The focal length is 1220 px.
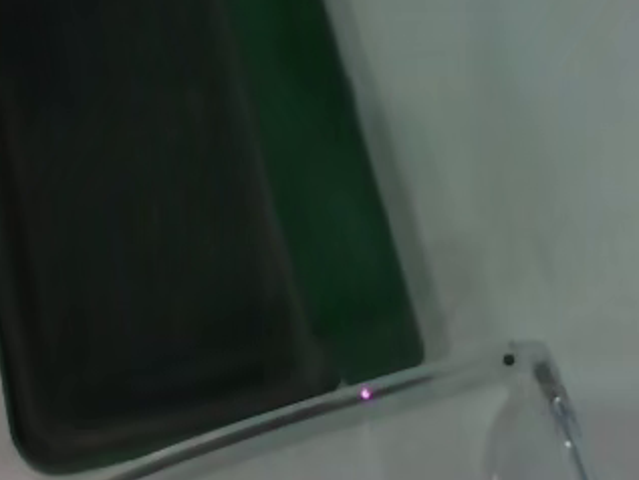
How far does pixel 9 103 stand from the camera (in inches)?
10.66

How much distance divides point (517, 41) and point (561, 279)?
65 mm

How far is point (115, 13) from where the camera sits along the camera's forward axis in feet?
0.924

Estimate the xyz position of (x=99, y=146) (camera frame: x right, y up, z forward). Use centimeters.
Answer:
(-4.8, 2.1, 27.2)

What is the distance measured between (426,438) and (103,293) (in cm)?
7.7

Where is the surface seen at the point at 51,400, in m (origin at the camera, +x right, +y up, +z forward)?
(-0.054, -0.032, 0.253)

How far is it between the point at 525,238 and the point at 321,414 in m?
0.067

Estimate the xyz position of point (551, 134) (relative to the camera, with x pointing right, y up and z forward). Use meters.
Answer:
(0.058, 0.027, 0.303)

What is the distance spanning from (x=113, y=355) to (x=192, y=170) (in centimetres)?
4.5

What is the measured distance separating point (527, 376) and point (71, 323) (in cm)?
10.2

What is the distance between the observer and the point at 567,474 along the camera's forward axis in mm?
274

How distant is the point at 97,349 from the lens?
0.258 m

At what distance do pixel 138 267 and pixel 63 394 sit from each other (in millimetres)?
30

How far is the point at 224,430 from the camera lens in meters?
0.259

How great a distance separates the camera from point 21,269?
0.855ft

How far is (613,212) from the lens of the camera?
0.299m

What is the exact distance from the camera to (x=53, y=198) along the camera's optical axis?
0.874ft

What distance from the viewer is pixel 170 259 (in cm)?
26.7
